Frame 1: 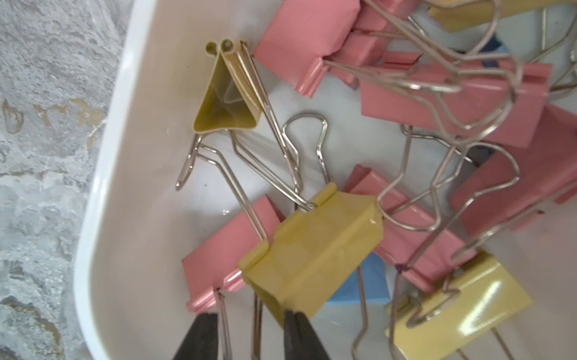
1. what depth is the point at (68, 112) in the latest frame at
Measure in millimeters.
144 millimetres
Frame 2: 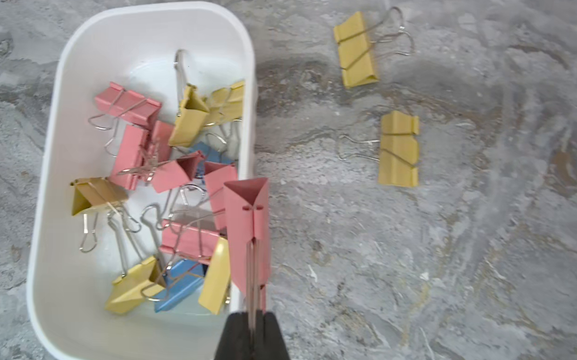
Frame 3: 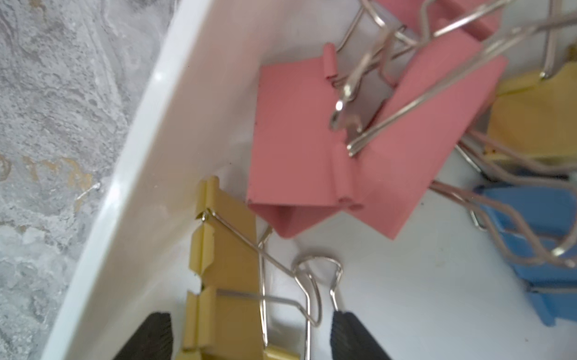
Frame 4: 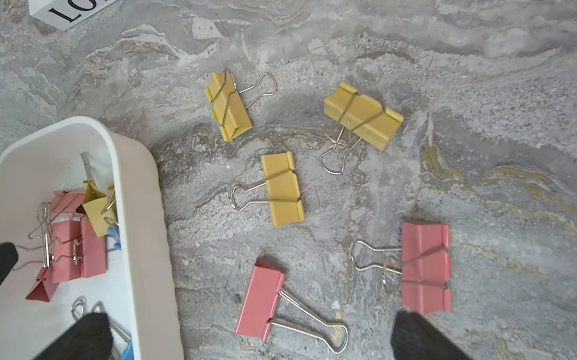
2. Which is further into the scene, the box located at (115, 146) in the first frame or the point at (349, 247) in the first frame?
The point at (349, 247) in the first frame
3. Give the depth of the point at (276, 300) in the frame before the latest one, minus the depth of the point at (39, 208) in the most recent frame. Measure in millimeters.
-164 millimetres
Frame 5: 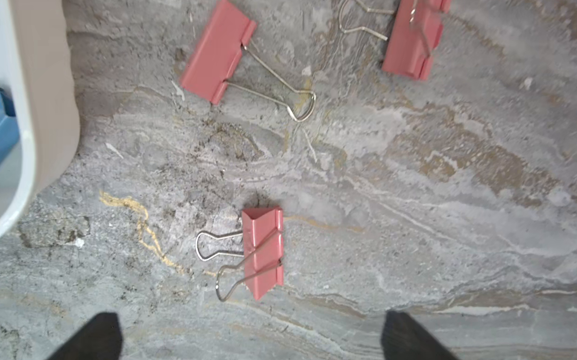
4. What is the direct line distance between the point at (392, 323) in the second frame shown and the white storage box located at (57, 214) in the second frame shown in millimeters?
267 millimetres
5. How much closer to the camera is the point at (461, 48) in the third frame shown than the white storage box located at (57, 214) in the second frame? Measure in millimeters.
149 millimetres
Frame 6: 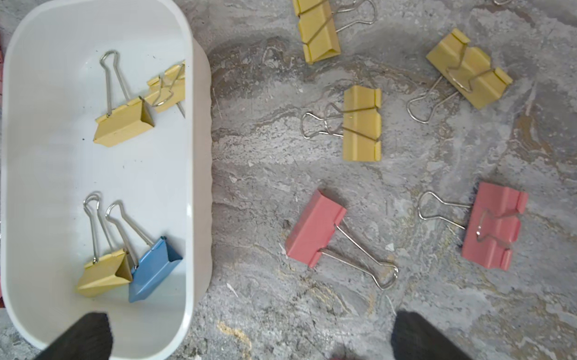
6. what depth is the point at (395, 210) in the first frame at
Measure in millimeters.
132 millimetres
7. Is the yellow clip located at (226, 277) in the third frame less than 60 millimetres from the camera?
No
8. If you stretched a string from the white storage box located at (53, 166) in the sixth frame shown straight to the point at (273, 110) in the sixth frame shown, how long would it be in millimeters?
202 millimetres
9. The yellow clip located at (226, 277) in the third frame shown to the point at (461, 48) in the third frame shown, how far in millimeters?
85 millimetres
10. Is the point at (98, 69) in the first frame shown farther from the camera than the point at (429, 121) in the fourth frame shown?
No
